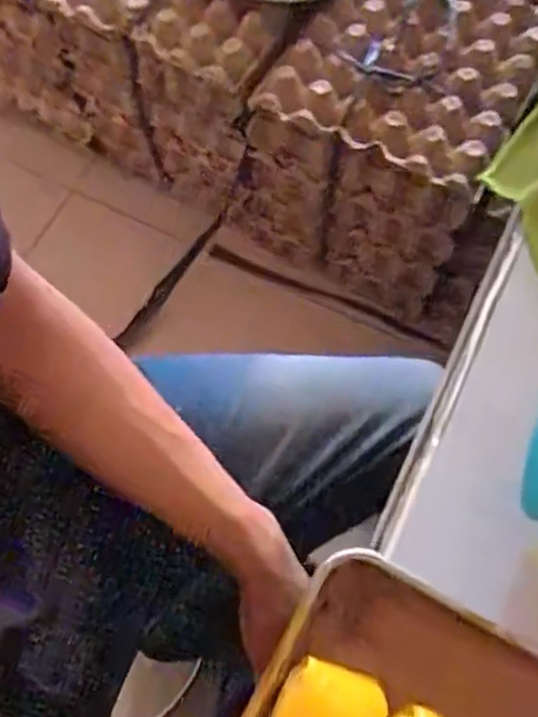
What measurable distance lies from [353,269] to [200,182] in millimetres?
279

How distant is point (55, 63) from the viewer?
96.7 cm

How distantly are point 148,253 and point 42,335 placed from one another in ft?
2.888

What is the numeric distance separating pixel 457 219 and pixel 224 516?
1.773 feet

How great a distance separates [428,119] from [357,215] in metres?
0.167

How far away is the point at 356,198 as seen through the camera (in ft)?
2.972

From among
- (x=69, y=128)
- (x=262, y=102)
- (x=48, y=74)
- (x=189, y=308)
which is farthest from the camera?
(x=189, y=308)

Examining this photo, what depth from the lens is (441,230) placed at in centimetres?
88.3

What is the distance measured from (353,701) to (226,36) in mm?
731

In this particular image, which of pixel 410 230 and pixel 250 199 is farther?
pixel 250 199

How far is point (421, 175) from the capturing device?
79.4 cm

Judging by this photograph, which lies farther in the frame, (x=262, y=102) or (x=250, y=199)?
(x=250, y=199)

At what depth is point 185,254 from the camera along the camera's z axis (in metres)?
1.214

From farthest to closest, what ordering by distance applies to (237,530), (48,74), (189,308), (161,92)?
(189,308)
(48,74)
(161,92)
(237,530)

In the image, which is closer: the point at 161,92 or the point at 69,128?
the point at 161,92

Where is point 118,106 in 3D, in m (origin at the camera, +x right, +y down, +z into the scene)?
(-0.220, -0.369, 0.991)

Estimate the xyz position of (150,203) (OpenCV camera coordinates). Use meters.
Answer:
(-0.203, -0.266, 1.168)

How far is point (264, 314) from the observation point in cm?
120.5

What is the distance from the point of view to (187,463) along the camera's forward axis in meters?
0.449

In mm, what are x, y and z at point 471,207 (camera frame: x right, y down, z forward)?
(238, -178, 816)

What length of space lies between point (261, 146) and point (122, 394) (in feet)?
1.824

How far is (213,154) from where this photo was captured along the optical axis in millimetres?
961

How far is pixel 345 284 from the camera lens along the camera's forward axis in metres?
1.075
